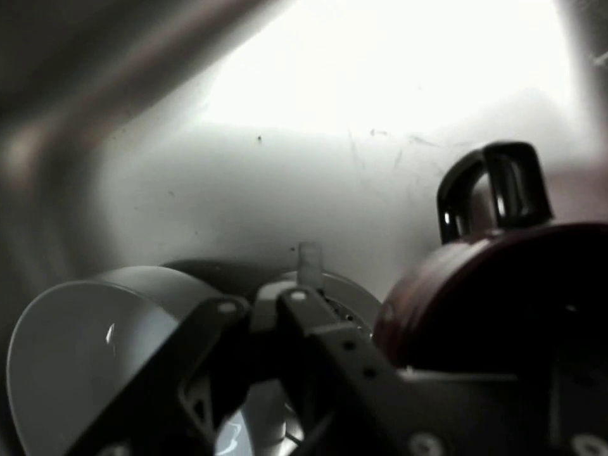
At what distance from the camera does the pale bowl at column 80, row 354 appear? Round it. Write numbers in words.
Thirty-one centimetres
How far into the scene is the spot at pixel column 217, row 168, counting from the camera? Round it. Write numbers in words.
Twenty-seven centimetres
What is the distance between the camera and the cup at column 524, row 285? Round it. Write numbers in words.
Thirteen centimetres
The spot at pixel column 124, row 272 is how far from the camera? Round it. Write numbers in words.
Twenty-seven centimetres
